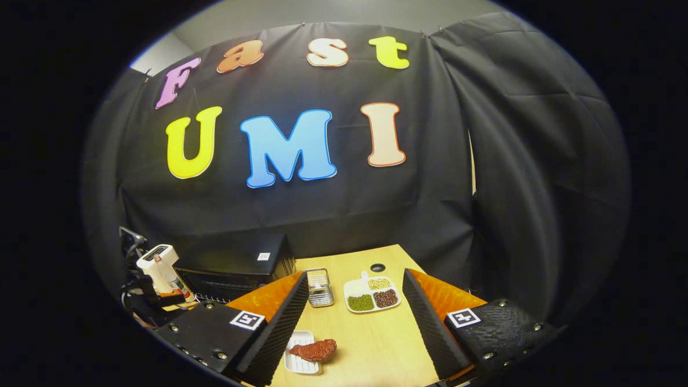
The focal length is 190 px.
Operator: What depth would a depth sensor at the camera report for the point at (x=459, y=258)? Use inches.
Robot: 27.5 inches
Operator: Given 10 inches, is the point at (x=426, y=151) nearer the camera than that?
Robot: no
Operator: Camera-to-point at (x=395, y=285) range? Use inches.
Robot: 19.0 inches
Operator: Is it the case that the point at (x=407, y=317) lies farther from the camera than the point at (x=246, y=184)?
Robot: no
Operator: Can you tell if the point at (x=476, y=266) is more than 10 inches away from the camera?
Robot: yes
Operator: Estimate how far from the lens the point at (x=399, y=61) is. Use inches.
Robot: 24.1 inches
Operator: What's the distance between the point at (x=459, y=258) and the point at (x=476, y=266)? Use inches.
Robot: 4.1 inches
